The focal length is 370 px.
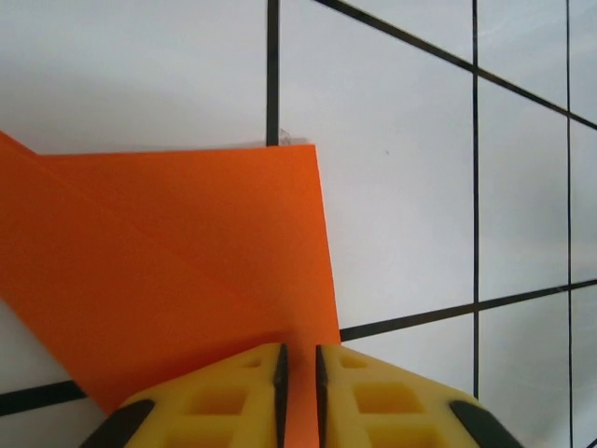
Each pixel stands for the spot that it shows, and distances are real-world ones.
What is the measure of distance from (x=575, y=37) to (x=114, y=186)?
0.886 feet

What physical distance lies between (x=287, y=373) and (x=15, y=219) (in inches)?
2.60

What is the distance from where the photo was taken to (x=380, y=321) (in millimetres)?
120

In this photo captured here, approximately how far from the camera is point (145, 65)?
79 millimetres

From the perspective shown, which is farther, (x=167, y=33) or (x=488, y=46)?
(x=488, y=46)

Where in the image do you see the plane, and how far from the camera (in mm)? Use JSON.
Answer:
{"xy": [187, 252], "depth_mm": 81}

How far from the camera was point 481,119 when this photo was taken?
15.7 cm

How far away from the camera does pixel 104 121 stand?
0.075 meters

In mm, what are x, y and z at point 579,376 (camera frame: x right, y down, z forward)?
(169, 90, 218)

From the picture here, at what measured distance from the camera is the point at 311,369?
10.0 centimetres

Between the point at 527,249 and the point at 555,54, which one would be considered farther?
the point at 555,54

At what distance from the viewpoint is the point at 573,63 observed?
216 millimetres

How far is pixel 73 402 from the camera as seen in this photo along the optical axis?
0.233ft

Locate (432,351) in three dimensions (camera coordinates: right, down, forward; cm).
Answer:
(5.0, 4.6, 13.6)

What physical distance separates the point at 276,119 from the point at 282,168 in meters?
0.014

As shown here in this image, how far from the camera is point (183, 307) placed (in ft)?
0.264

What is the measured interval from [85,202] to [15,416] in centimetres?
4.0

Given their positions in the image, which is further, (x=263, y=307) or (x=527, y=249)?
(x=527, y=249)
